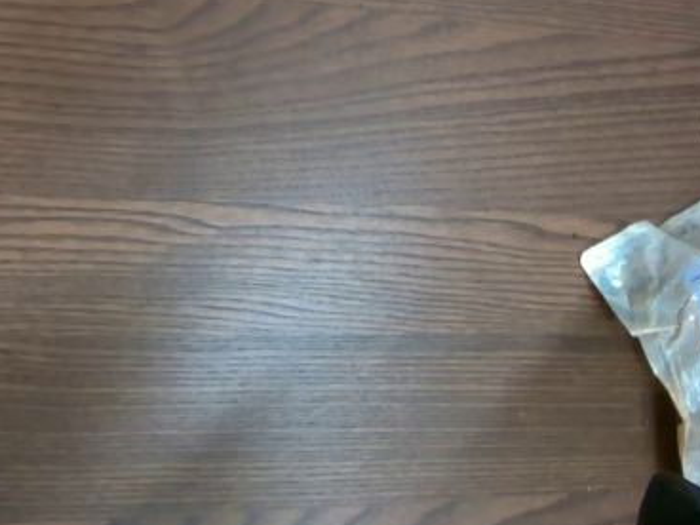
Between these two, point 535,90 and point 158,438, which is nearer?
point 158,438

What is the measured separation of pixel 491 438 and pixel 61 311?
0.799ft

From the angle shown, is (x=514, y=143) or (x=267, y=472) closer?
(x=267, y=472)

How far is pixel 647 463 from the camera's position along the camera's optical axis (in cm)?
37.6

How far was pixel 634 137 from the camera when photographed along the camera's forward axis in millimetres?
411

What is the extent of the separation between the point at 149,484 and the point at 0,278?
0.128m

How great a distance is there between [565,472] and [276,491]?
16.9 cm

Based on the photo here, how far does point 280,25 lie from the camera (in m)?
0.358

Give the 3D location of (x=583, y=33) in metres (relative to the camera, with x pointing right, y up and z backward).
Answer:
(0.148, 0.146, -0.413)

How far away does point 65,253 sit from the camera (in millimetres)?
307

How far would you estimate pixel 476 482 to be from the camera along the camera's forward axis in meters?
0.346

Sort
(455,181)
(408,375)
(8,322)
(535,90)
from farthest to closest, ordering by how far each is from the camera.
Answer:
(535,90), (455,181), (408,375), (8,322)

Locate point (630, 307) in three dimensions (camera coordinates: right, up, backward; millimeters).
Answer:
(170, -28, -390)

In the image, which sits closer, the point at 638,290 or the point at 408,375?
the point at 408,375

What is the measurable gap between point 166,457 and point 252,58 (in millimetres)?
223

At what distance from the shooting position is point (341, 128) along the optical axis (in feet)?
1.174

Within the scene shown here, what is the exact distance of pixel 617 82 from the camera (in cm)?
41.4

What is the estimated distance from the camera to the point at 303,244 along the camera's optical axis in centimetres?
34.1

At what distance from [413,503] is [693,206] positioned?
26.1 cm

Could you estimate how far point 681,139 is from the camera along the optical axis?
420mm

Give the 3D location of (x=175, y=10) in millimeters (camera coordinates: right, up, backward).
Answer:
(-97, 140, -343)

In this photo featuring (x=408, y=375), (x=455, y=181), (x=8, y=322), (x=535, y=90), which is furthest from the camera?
(x=535, y=90)

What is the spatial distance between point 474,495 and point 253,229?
192 millimetres
